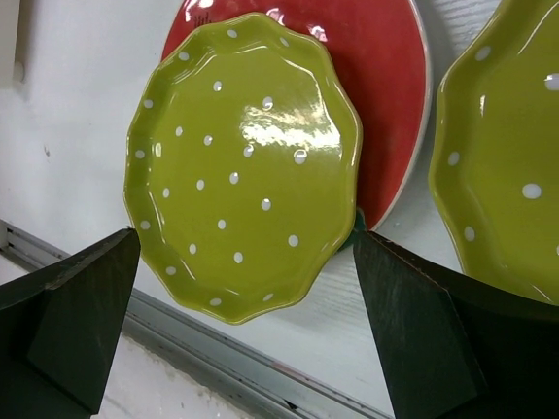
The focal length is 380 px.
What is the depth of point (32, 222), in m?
0.609
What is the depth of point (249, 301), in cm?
23.3
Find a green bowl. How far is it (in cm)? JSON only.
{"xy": [246, 131], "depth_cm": 24.9}
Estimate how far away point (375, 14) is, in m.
0.194
